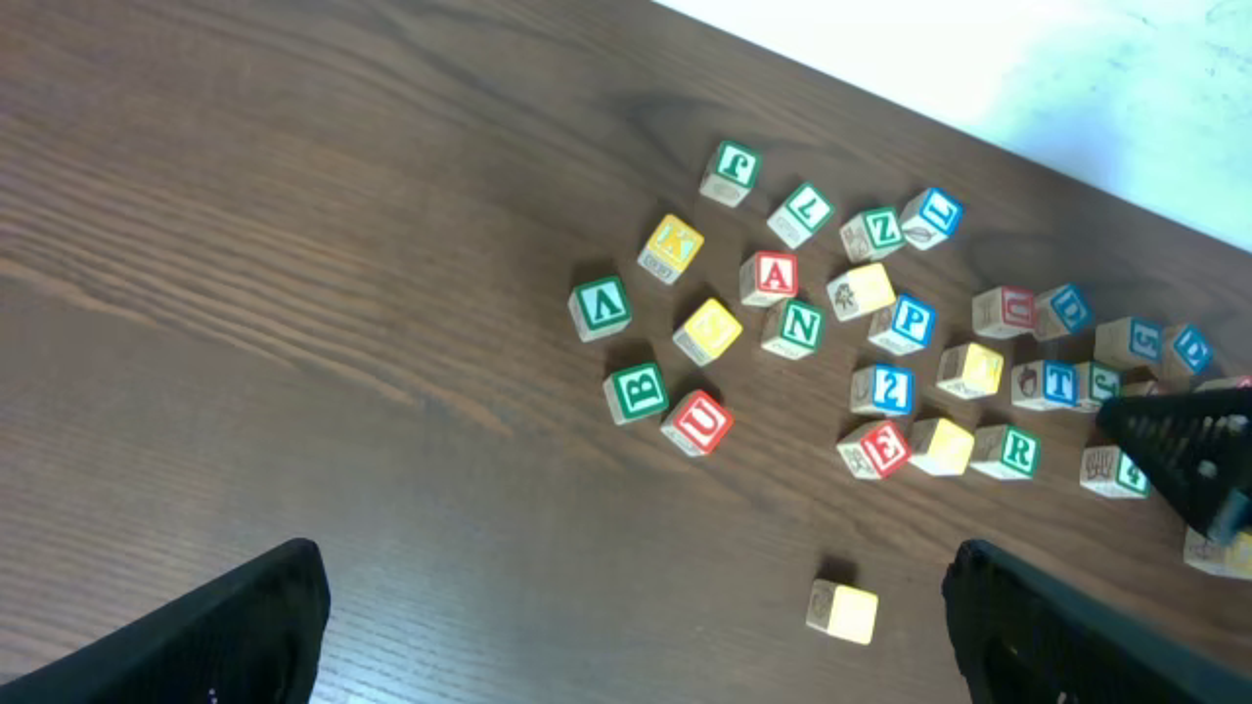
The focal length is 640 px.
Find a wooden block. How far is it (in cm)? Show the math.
Position in the image: (857, 292)
Edges: (833, 302), (889, 280)
Size in the image = √((889 − 833)² + (302 − 280)²) = 60 px
Physical size ≈ 4.1 cm
Depth = focal length × physical size ÷ size in the image = 640 × 4.1 ÷ 60 = 43.7 cm
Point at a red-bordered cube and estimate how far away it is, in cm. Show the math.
Position in the image: (771, 270)
Edges: (740, 279), (797, 279)
Size in the image = 797 − 740 = 57 px
Physical size ≈ 3.8 cm
Depth = focal length × physical size ÷ size in the image = 640 × 3.8 ÷ 57 = 42.7 cm
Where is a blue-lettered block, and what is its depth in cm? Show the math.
Position in the image: (902, 325)
Edges: (877, 313), (930, 337)
Size in the image = √((930 − 877)² + (337 − 313)²) = 58 px
Physical size ≈ 4.0 cm
Depth = focal length × physical size ÷ size in the image = 640 × 4.0 ÷ 58 = 44.1 cm
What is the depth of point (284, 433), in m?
0.373
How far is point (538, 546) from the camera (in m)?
0.391
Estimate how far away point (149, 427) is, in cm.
35.8
